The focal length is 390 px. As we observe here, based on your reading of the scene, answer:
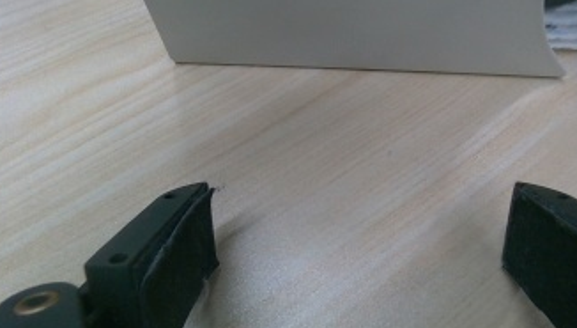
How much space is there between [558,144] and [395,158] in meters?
0.054

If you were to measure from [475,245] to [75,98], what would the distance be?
138 millimetres

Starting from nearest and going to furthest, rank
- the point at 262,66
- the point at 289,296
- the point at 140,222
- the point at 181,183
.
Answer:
the point at 140,222 → the point at 289,296 → the point at 181,183 → the point at 262,66

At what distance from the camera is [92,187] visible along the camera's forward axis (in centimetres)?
12.1

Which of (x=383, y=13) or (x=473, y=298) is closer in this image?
(x=473, y=298)

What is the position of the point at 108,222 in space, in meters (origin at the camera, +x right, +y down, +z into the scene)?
(-0.051, 0.017, 0.114)

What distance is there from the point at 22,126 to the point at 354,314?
4.83 inches

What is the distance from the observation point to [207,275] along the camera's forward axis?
0.336 feet

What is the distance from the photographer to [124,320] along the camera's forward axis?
62 mm

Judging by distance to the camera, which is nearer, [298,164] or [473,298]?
[473,298]

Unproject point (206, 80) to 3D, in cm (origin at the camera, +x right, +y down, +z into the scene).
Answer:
(-2.9, -2.9, 14.0)

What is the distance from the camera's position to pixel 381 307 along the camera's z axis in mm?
96

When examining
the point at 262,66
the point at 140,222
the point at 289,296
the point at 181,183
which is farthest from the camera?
the point at 262,66

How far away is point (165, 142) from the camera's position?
5.02 inches

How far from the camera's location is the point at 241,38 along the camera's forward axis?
130mm

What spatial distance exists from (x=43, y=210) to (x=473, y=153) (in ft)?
0.430

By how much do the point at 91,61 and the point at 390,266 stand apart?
0.422ft

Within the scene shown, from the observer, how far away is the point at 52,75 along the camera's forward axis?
147mm

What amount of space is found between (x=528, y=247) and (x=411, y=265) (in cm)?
3.1

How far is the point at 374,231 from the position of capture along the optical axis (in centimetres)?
10.6

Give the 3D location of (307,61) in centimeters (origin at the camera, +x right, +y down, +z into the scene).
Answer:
(0.7, -3.6, 13.6)

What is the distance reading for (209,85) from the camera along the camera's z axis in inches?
5.48

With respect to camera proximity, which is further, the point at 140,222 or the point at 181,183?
the point at 181,183
